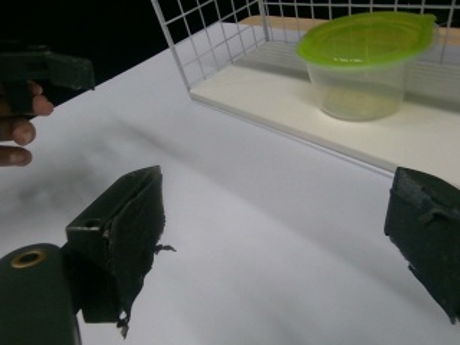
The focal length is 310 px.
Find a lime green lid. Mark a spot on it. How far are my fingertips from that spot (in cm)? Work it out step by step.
Where the fingertips would meet: pixel (268, 190), depth ≈ 11.2 cm
Lime green lid: pixel (365, 39), depth ≈ 27.8 cm
Forward = object depth − fingertip depth = 27.8 − 11.2 = 16.6 cm
Right of the fingertips ≈ 10.0 cm
Down from the fingertips ≈ -12.5 cm
Total distance = √(forward² + right² + down²) = √(16.6² + 10.0² + (-12.5)²) = 23.1 cm
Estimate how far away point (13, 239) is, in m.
0.285
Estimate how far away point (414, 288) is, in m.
0.177
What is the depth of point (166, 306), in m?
0.203
